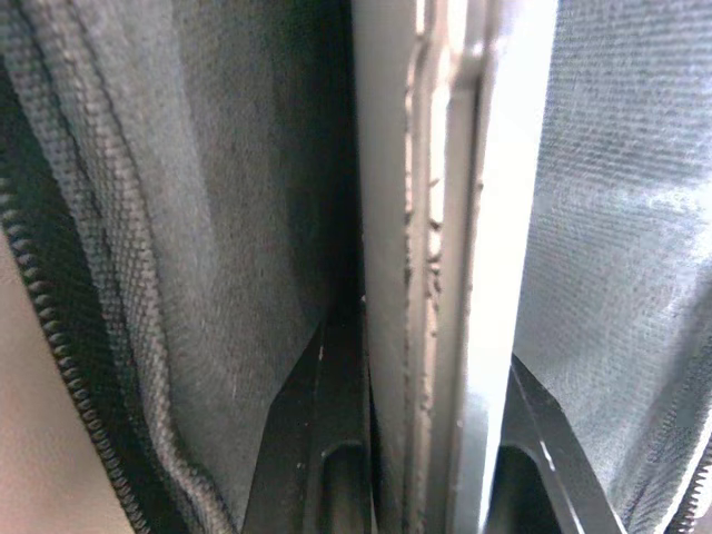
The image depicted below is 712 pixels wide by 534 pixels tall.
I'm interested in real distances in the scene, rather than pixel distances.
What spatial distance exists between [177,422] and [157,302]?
0.03 m

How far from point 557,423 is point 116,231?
0.07 m

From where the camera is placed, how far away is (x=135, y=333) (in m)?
0.07

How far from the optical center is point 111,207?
0.199 ft

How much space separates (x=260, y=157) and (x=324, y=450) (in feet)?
0.15

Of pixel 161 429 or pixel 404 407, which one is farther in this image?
pixel 161 429

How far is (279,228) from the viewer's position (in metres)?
0.08

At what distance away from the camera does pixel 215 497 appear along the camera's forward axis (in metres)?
0.08

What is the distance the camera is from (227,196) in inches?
2.74

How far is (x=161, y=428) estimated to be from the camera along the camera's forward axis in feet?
0.25

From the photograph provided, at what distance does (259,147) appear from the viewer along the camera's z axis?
0.07 metres

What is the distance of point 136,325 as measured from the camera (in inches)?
2.69

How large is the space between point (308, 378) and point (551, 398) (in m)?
0.04

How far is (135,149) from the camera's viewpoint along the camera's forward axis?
0.197 feet

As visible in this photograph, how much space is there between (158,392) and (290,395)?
25 mm

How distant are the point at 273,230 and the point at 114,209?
25 mm

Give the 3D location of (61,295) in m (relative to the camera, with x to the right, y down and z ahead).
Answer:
(-0.044, 0.004, 0.064)

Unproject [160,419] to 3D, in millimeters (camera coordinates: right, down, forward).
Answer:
(-34, 27, 76)

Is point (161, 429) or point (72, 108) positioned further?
point (161, 429)

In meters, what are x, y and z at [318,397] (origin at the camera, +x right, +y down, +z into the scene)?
(-0.005, 0.019, 0.063)
